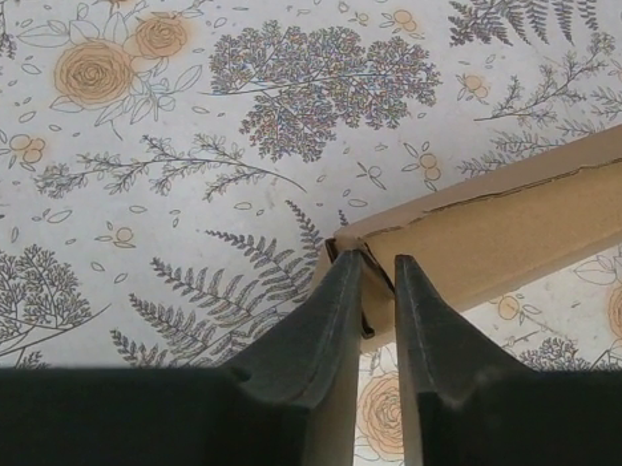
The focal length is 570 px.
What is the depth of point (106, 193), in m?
0.28
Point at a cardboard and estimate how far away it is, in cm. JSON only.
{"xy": [493, 231], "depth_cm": 17.1}
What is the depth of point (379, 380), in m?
0.28
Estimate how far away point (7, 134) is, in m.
0.28
